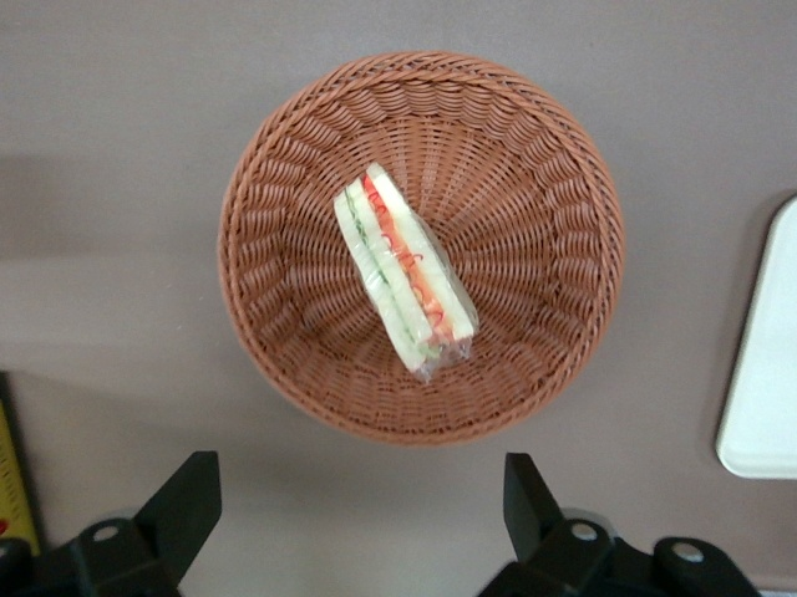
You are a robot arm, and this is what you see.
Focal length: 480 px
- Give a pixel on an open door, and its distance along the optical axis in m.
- I can't tell, because I don't see any open door.
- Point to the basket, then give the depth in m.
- 548,224, 0.376 m
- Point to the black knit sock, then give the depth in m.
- I can't find the black knit sock in this picture.
